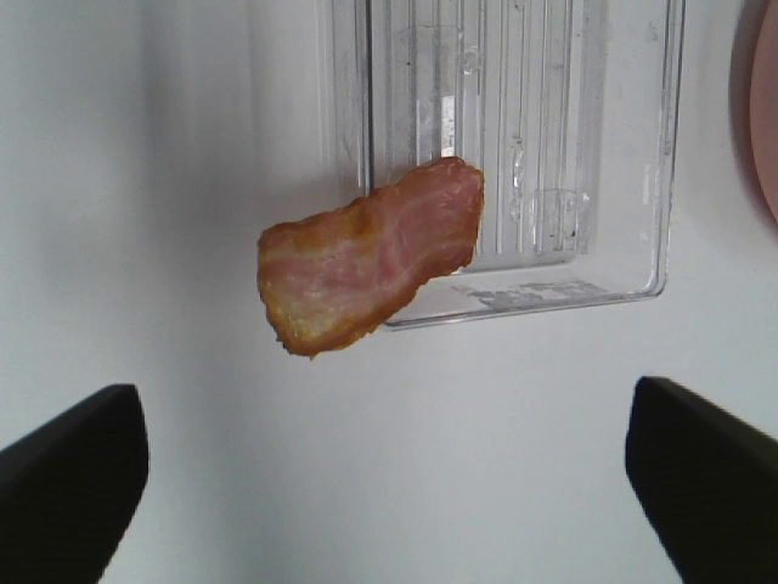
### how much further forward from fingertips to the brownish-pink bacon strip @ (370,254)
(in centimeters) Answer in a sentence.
The brownish-pink bacon strip @ (370,254) lies ahead of the gripper tips, along the gripper axis, by 8.0 centimeters.

